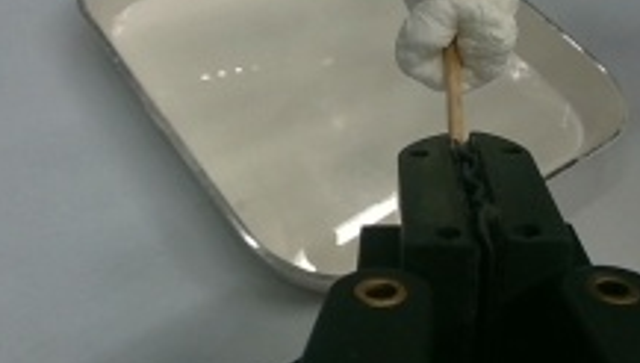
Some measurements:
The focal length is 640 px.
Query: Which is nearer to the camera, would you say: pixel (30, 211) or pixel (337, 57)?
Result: Out of pixel (30, 211) and pixel (337, 57), closest to the camera is pixel (30, 211).
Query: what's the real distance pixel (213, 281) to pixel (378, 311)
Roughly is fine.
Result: Taking depth into account, pixel (213, 281) and pixel (378, 311) are 12 cm apart.
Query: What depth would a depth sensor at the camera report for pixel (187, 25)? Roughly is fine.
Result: The depth of pixel (187, 25) is 23 cm.
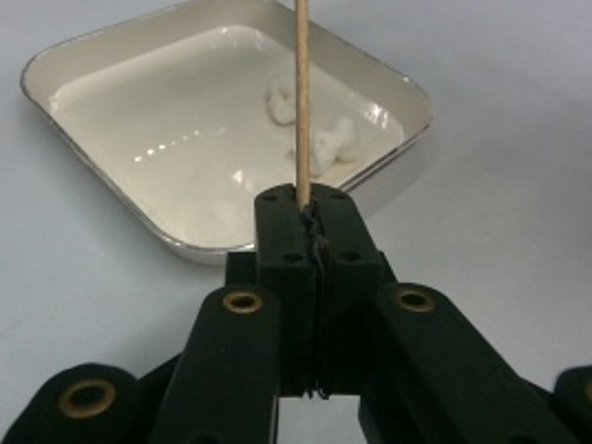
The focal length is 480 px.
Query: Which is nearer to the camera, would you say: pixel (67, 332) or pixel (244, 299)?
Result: Out of pixel (67, 332) and pixel (244, 299), closest to the camera is pixel (244, 299).
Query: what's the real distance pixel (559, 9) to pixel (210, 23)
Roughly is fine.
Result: Taking depth into account, pixel (559, 9) and pixel (210, 23) are 26 cm apart.
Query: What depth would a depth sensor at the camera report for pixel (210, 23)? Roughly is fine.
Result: The depth of pixel (210, 23) is 27 cm.
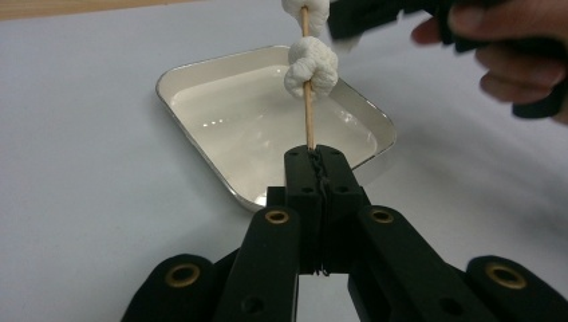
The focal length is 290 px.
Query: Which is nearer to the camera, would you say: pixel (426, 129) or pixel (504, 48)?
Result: Out of pixel (426, 129) and pixel (504, 48), closest to the camera is pixel (504, 48).
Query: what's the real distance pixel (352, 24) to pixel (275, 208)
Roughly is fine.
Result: Taking depth into account, pixel (352, 24) and pixel (275, 208) are 14 cm apart.
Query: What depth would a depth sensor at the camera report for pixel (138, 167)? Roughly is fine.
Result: The depth of pixel (138, 167) is 19 cm.
